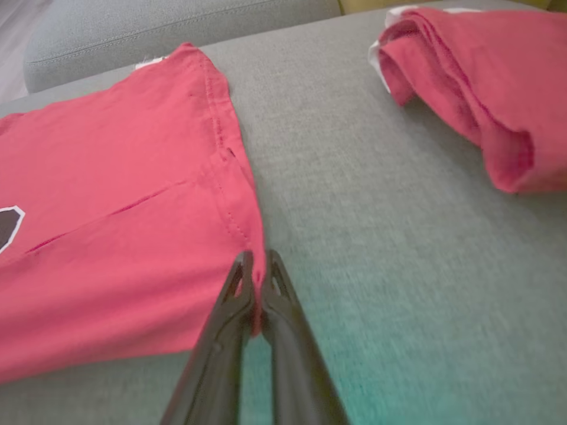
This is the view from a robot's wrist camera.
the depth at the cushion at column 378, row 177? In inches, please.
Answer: 6.5in.
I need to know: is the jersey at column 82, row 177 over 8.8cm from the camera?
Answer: Yep.
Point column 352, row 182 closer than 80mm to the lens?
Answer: Nope.
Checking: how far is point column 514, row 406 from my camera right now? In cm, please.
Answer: 10.7cm.
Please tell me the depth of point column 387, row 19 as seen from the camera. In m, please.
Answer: 0.201m.
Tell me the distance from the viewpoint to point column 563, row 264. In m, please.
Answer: 0.136m.
